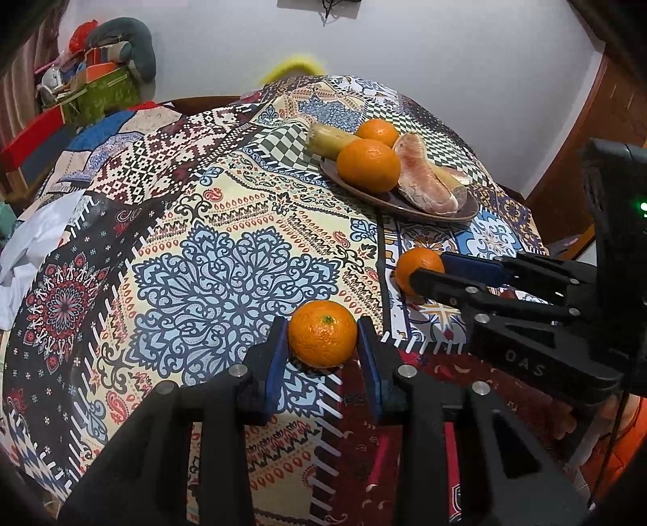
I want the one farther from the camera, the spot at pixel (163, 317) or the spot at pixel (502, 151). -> spot at pixel (502, 151)
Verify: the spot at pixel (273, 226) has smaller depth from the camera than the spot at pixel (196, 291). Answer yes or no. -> no
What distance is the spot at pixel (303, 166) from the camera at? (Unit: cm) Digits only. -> 26.1
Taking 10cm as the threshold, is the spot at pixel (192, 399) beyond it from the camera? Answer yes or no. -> no
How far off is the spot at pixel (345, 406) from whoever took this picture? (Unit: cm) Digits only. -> 11.0
